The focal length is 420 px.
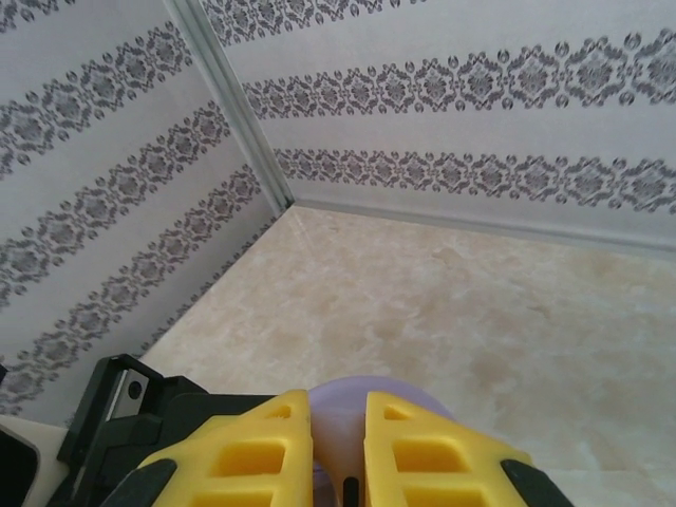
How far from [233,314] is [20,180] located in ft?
1.12

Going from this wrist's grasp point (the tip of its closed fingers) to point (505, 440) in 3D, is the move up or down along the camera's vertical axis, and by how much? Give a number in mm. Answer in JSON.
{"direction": "down", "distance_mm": 136}

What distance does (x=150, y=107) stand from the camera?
2.174ft

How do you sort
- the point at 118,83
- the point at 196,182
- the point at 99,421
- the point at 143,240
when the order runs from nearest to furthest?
the point at 99,421 → the point at 118,83 → the point at 143,240 → the point at 196,182

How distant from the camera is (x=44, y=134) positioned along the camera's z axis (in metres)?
0.56

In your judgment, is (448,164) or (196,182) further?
(196,182)

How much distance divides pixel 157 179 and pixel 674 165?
2.324ft

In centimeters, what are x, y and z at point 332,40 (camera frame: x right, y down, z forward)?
(-0.8, -30.1, 57.3)

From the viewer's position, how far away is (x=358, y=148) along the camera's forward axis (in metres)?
0.69

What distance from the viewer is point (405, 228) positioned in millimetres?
667

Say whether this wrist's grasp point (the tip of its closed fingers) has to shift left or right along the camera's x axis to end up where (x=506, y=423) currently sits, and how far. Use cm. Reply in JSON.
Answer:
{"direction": "right", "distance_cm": 16.1}

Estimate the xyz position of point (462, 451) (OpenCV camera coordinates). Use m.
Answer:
(0.020, 0.032, 0.068)

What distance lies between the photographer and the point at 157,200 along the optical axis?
70.1cm

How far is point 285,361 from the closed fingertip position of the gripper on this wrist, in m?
0.47

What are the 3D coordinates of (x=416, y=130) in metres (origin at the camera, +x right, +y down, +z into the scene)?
(0.112, -0.183, 0.595)

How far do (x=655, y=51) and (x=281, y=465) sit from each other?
49.0 centimetres

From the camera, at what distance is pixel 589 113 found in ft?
1.47

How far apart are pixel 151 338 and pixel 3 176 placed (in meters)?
0.34

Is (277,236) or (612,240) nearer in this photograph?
(612,240)

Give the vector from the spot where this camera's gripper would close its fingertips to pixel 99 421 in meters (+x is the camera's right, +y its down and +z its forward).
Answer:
(-0.077, 0.017, 0.039)

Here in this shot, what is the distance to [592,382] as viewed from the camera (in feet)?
1.30

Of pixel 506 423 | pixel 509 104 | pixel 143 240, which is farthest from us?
pixel 143 240

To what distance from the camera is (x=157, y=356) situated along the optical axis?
641mm

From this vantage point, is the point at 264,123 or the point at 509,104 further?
the point at 264,123

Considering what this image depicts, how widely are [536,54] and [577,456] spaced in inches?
15.69

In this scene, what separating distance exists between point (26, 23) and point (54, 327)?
1.357ft

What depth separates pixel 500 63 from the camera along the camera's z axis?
0.47m
